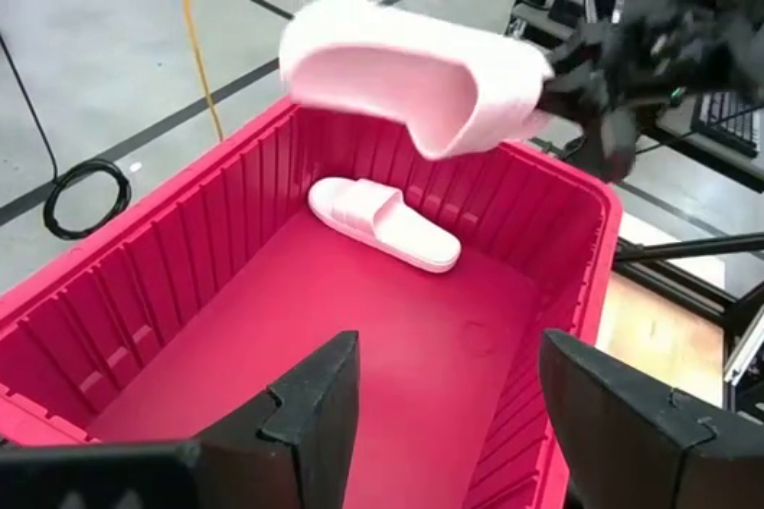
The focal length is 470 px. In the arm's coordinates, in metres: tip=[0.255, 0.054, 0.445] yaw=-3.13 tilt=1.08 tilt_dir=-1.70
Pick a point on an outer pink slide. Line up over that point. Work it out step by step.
Outer pink slide: pixel (391, 64)
Spot straight below the gripper: below the image
Gap right in the image ≈ -0.006 m
Gap up in the image ≈ 0.282 m
Image right, in the arm's axes = (cos(yaw), sin(yaw)) = (cos(-3.13), sin(-3.13)) = (-1.000, -0.012)
Image up, in the arm's axes = (-sin(yaw), cos(yaw)) = (0.012, -1.000)
Move = gap right × image right + gap up × image up = -0.006 × (-1.000, -0.012) + 0.282 × (0.012, -1.000) = (0.009, -0.282) m
Goal = tip + move = (0.255, 0.054) + (0.009, -0.282) = (0.264, -0.228) m
Distance to move = √(0.009² + (-0.282)²) = 0.282 m
Lined up before moving (within 0.02 m)? 0.282 ≥ 0.02, so no
